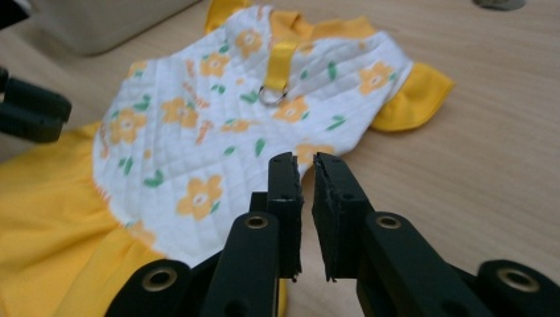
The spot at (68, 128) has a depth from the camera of 25.6 centimetres.
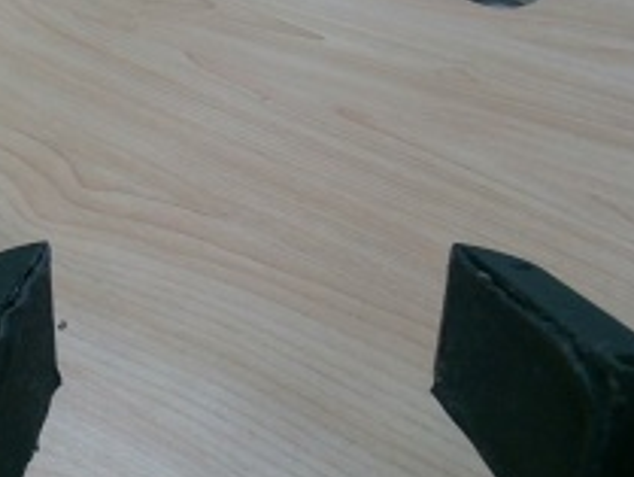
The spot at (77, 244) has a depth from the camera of 25.5 centimetres.
